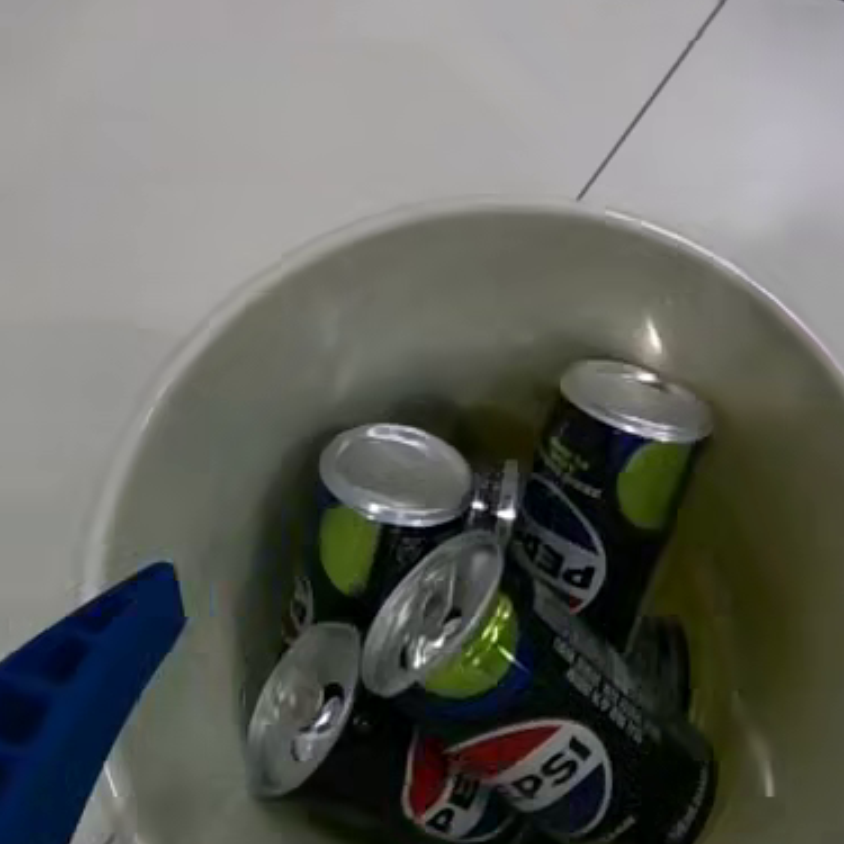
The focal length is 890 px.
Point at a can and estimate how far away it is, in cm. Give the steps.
Location: (509, 685)
Edges: (486, 781), (606, 647)
Size in the image = √((606 - 486)² + (781 - 647)²) = 180 px
Physical size ≈ 5.0 cm
Distance = focal length × physical size / size in the image = 890 × 5.0 / 180 = 24.7 cm
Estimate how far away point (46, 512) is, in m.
0.43
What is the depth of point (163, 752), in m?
0.21
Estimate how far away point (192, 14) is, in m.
0.58
